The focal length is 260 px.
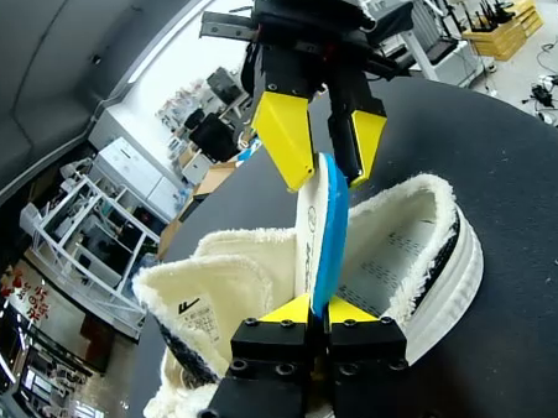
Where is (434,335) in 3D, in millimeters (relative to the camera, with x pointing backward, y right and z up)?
(-103, 75, -65)

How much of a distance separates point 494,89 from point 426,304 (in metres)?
1.81

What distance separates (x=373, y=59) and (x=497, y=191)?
0.12 meters

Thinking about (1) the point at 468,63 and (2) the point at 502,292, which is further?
(1) the point at 468,63

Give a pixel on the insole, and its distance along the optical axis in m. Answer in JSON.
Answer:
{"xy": [326, 226], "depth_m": 0.099}

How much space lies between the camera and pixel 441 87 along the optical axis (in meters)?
0.24

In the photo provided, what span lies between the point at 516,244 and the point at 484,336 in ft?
0.18

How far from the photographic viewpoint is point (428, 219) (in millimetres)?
116

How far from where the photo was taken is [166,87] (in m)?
4.24

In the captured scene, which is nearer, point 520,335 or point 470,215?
point 520,335

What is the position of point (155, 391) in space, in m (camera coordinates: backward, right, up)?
(-0.278, -0.191, -0.260)

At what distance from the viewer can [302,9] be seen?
0.425ft

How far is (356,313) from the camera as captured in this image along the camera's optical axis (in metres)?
0.09

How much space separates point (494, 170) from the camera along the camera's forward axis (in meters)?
0.14

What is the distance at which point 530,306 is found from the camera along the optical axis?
7.6 cm

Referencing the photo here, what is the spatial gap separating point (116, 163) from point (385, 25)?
13.412 feet

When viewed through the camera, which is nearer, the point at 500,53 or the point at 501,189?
the point at 501,189

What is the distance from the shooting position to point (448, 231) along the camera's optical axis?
0.319 feet
